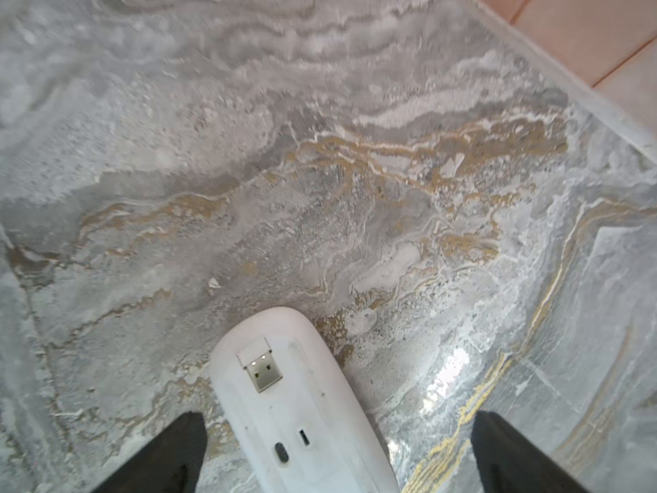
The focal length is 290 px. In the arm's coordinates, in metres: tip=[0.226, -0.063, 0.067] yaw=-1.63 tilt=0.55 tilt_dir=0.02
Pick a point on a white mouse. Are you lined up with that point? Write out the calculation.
White mouse: pixel (295, 415)
Spot straight below the gripper: (349, 383)
Gap right in the image ~ -0.024 m
Gap up in the image ~ -0.011 m
Image right, in the arm's axes = (cos(yaw), sin(yaw)) = (cos(-1.63), sin(-1.63)) = (-0.059, -0.998)
Image up, in the arm's axes = (-sin(yaw), cos(yaw)) = (0.998, -0.059)
Move = gap right * image right + gap up * image up = -0.024 * (-0.059, -0.998) + (-0.011) * (0.998, -0.059) = (-0.010, 0.025) m
New position = tip + move = (0.226, -0.063) + (-0.010, 0.025) = (0.216, -0.038) m
Distance to move = sqrt((-0.010)**2 + 0.025**2) = 0.027 m
Lined up (within 0.02 m)? 0.027 >= 0.02, so no
